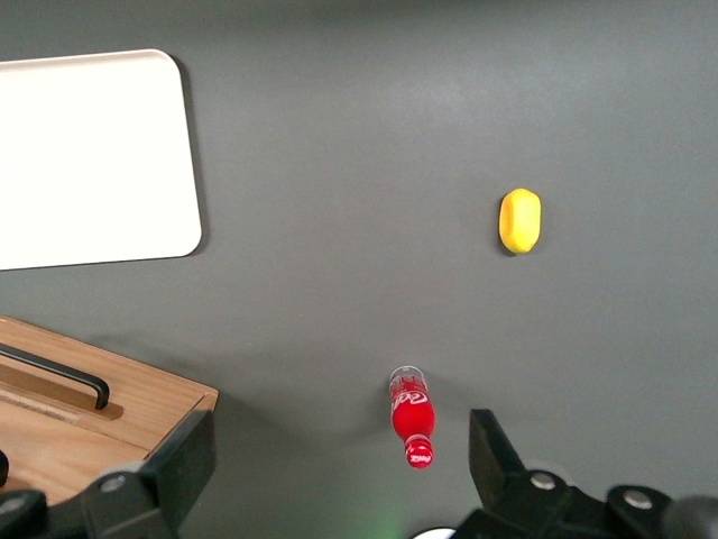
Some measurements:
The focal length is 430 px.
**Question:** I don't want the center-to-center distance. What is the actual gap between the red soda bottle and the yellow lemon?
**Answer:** 20.3 cm

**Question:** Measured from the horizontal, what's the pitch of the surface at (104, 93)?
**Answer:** 2°

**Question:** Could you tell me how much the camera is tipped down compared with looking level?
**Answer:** 81°

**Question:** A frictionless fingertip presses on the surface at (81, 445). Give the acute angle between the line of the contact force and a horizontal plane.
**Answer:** 9°

